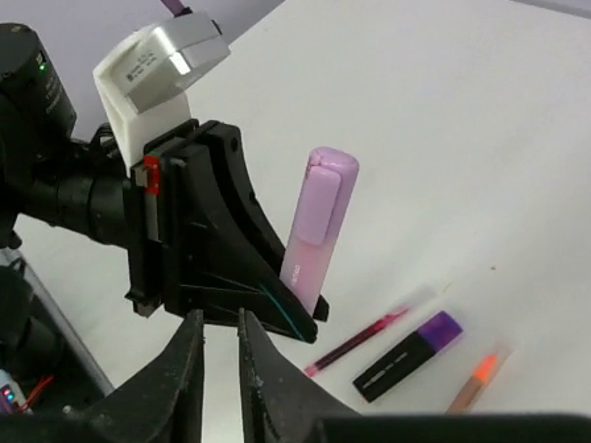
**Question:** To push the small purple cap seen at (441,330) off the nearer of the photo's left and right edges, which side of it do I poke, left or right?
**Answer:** left

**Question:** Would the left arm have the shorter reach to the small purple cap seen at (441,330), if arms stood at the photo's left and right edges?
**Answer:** no

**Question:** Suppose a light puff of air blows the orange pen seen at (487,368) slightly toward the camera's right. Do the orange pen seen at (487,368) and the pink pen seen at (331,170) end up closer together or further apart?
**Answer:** further apart

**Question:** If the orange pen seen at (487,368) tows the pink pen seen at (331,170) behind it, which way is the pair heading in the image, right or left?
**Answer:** right

